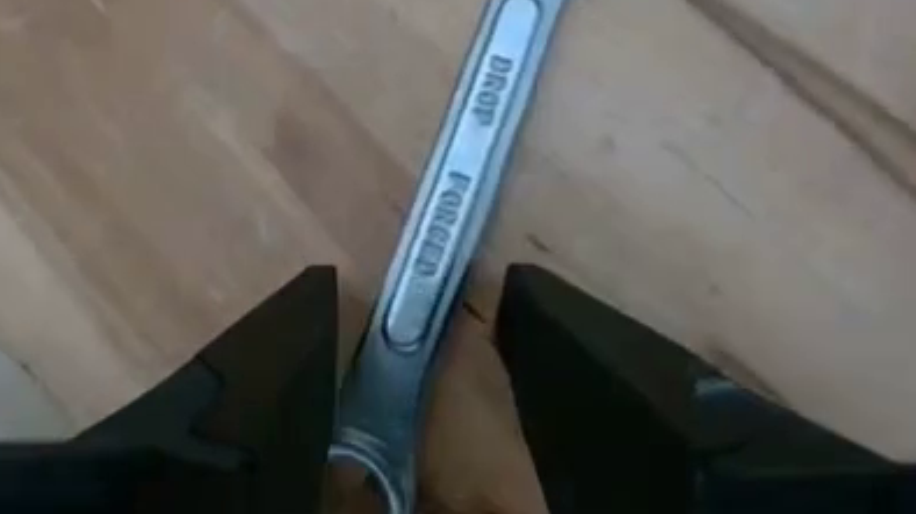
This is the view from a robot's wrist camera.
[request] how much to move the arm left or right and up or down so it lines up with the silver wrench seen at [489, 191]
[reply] Right 6 mm; up 20 mm.
